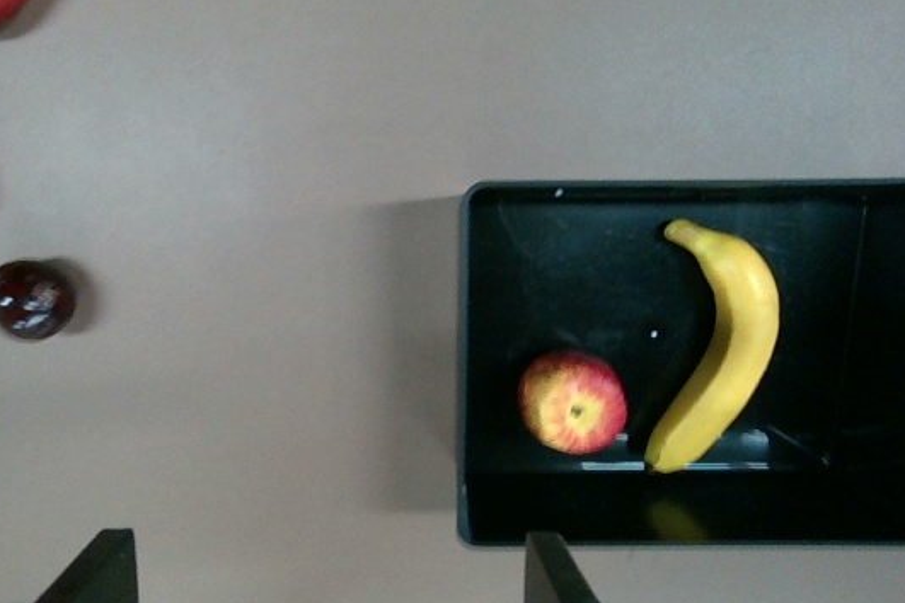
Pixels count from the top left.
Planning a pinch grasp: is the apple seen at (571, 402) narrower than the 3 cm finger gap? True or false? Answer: False.
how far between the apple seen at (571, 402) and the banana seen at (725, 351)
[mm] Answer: 123
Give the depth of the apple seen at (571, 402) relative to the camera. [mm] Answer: 456
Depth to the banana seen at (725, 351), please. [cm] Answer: 47.4
